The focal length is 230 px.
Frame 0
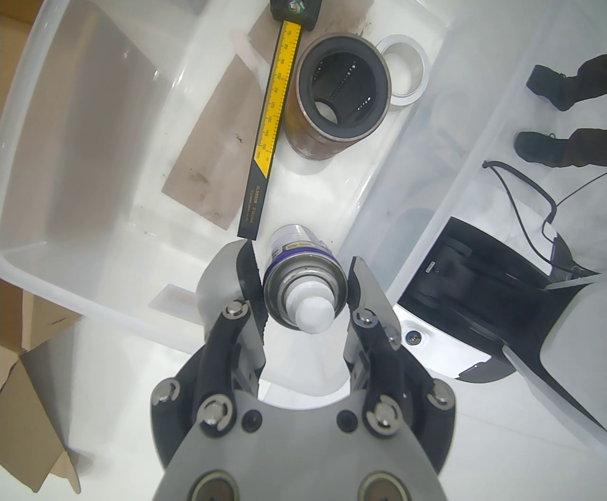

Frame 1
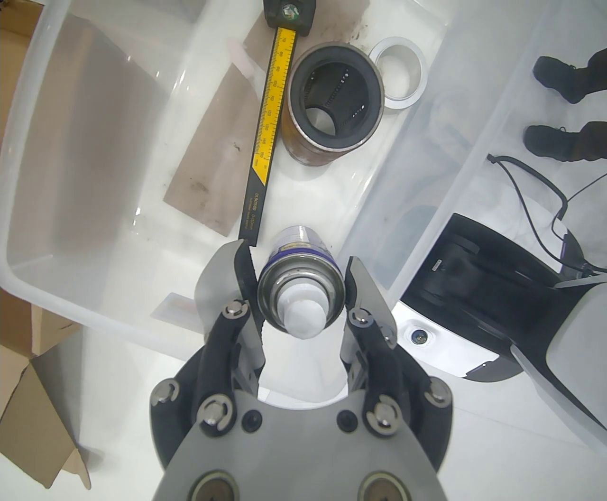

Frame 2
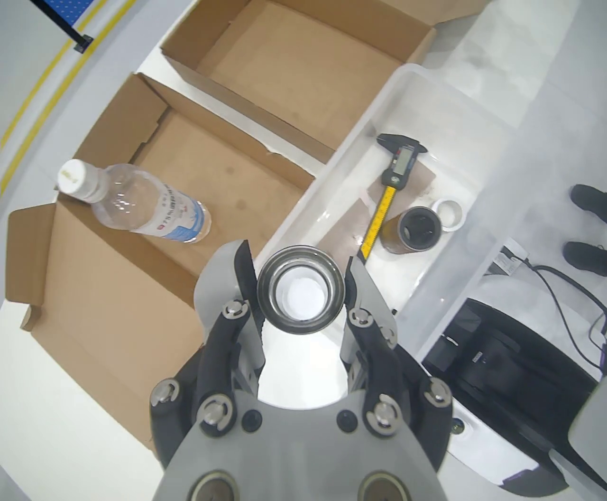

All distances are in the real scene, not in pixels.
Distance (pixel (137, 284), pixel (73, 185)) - 0.158 m
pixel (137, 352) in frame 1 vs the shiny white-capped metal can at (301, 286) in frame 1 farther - Pixel (137, 352) in frame 1
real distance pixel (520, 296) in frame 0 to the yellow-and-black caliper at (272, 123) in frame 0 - 0.794 m
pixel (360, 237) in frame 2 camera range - 0.326 m
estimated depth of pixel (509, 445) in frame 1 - 1.313 m
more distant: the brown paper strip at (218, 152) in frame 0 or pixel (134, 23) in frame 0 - The brown paper strip at (218, 152) in frame 0
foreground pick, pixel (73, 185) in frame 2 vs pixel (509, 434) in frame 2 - Pixel (73, 185) in frame 2
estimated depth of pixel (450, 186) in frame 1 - 0.107 m
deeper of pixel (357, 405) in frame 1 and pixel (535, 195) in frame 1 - Pixel (535, 195) in frame 1
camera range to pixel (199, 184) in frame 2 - 0.355 m
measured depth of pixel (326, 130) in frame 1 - 0.179 m
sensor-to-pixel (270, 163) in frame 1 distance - 0.177 m
